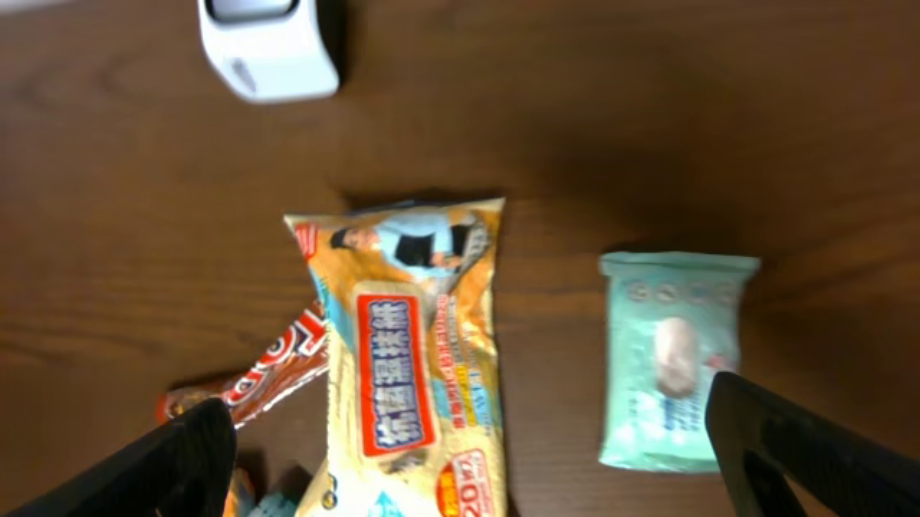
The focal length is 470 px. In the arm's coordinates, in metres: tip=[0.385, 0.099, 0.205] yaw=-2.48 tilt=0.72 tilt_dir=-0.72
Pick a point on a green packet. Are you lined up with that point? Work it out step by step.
Green packet: at (676, 289)
Where the gripper would land if lowered vertically: (512, 399)
Offset right in the picture ≈ 0.098 m
Offset up in the picture ≈ 0.062 m
Picture right, in the arm's axes = (cos(yaw), sin(yaw)) = (cos(-2.48), sin(-2.48)) = (-0.789, -0.614)
Picture up, in the arm's axes = (-sin(yaw), cos(yaw)) = (0.614, -0.789)
Move = offset right × picture right + offset up × picture up = 0.098 × (-0.789, -0.614) + 0.062 × (0.614, -0.789) = (-0.039, -0.109) m
New position = tip + move = (0.385, 0.099) + (-0.039, -0.109) = (0.346, -0.010) m
Length of the move = √((-0.039)² + (-0.109)²) = 0.116 m
Lined up (within 0.02 m)? 0.116 ≥ 0.02, so no
